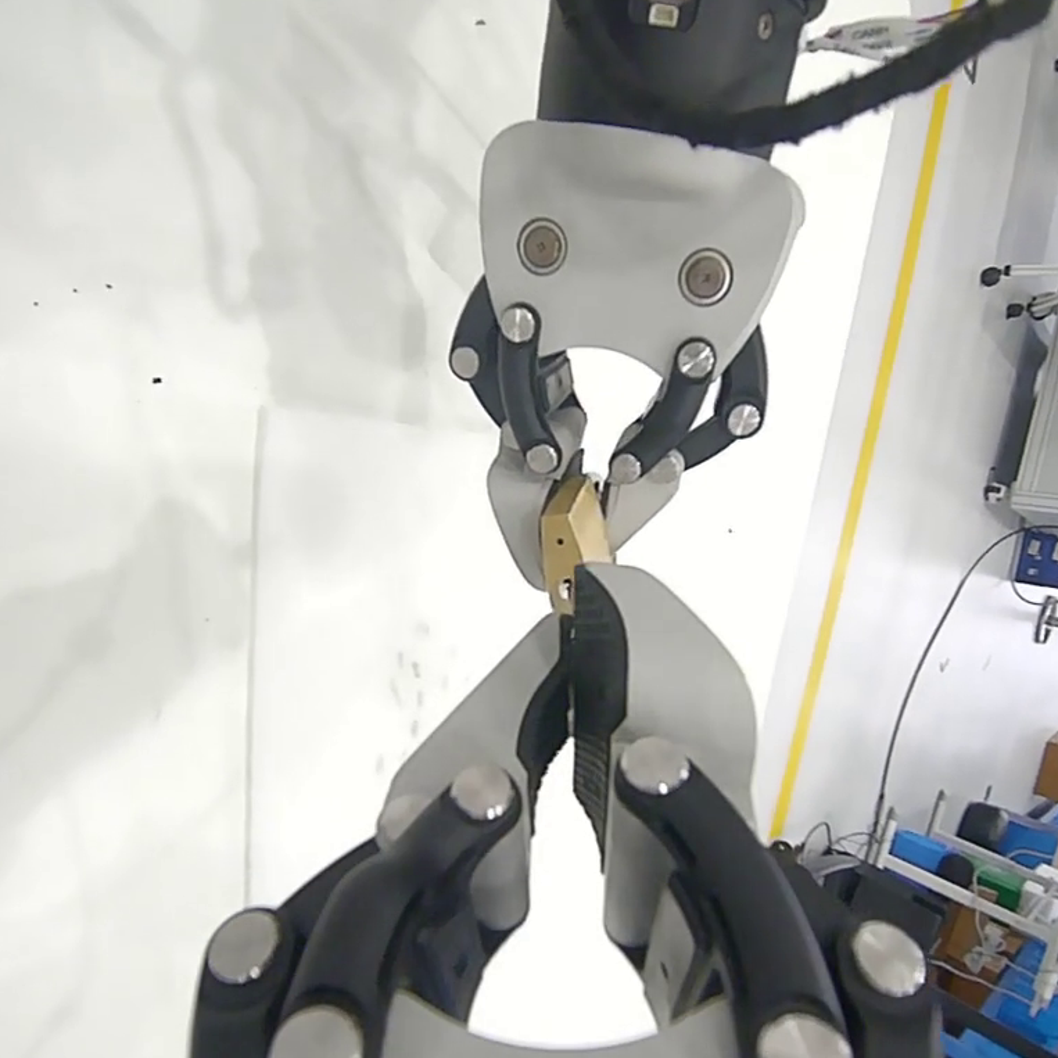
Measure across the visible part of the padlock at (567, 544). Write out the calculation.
True size ≈ 1.9 cm
Opposite edges: (540, 548), (607, 539)
Apparent size = sqrt((607 - 540)^2 + (548 - 539)^2) = 68 px
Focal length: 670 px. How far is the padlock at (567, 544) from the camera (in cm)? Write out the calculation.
Distance = focal length * true size / apparent size = 670 * 1.9 / 68 = 18.7 cm
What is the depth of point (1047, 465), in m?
2.87
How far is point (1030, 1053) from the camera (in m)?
1.85
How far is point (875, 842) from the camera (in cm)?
289.6
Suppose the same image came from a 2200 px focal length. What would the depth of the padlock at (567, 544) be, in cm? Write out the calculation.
Distance = focal length * true size / apparent size = 2200 * 1.9 / 68 = 61.5 cm
